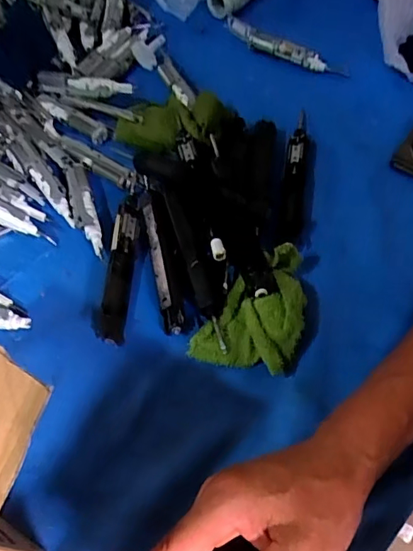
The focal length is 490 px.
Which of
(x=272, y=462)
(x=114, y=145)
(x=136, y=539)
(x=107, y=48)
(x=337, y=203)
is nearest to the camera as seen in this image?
(x=272, y=462)

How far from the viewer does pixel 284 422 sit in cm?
33.4

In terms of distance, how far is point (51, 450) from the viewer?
0.345 metres

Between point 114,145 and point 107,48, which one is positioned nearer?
point 114,145

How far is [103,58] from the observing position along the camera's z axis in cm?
58.0

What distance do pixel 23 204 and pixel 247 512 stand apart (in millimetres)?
341

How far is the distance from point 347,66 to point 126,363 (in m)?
0.390

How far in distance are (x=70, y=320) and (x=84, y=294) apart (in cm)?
2.5

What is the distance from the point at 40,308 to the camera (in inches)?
16.34

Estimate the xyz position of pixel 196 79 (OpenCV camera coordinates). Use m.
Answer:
(-0.007, -0.221, 0.627)

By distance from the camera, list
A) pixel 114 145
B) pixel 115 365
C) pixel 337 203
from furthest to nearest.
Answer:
pixel 114 145, pixel 337 203, pixel 115 365

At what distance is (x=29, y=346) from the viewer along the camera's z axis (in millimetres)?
396

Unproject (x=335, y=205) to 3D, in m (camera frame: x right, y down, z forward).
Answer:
(0.118, -0.060, 0.452)

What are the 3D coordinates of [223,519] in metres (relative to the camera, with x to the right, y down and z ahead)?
(0.009, 0.128, 0.240)

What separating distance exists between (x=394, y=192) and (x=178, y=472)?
317 mm

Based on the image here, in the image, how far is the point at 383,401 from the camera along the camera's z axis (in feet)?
0.919

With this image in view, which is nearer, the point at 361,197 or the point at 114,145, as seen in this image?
the point at 361,197

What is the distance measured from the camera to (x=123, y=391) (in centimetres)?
36.4

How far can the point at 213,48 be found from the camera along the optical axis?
1.954 feet

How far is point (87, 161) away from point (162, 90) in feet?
0.394

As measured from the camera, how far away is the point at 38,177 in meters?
0.477

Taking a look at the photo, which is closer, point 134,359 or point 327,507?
point 327,507

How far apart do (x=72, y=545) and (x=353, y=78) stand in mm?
510
